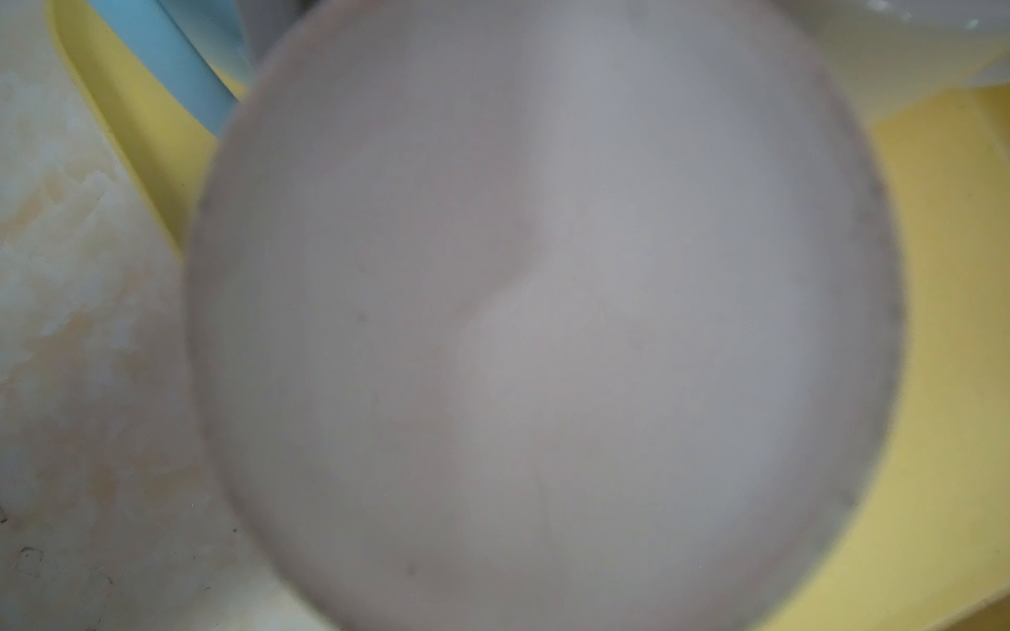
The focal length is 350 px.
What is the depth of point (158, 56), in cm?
8.1
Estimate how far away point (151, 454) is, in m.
0.151
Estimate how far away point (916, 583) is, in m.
0.129
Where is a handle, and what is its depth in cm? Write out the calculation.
Location: (142, 22)
Edges: (149, 71), (187, 37)
Apparent size = √((187 − 149)² + (71 − 37)²) = 51 px
True size ≈ 1.2 cm
Depth = focal length × true size / apparent size = 350 × 1.2 / 51 = 8.2 cm
